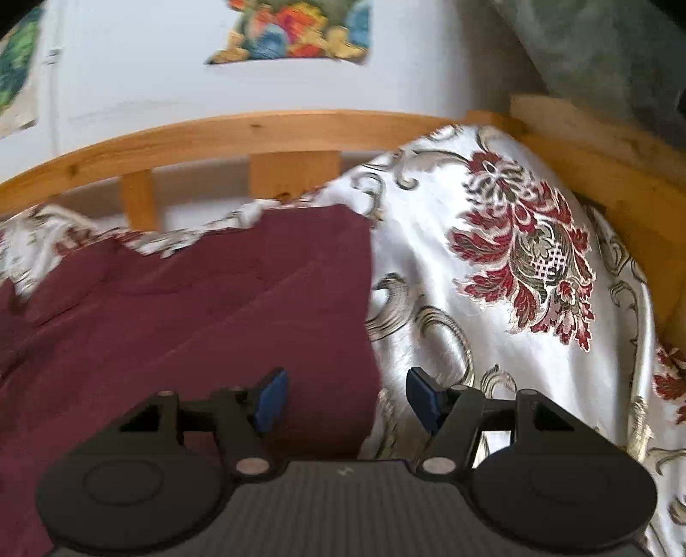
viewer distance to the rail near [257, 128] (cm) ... 34.1
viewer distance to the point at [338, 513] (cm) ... 4.3
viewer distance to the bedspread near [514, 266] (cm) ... 21.5
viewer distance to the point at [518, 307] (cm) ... 20.0
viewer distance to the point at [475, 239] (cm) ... 22.7
